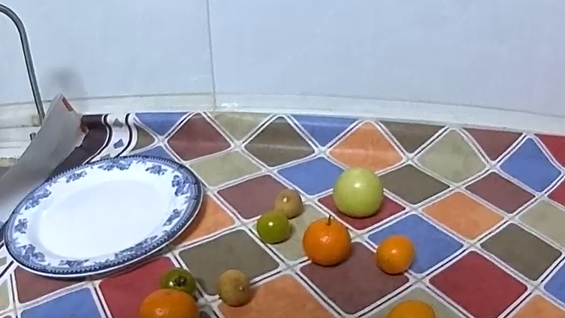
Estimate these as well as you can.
Explaining to a person looking back at the camera: is the small orange near (168, 310) on their left or right relative to the large orange near (326, 242)?
right
Would a robot that believes the small orange near (168, 310) is further right than the large orange near (326, 242) in this view be mistaken?
yes
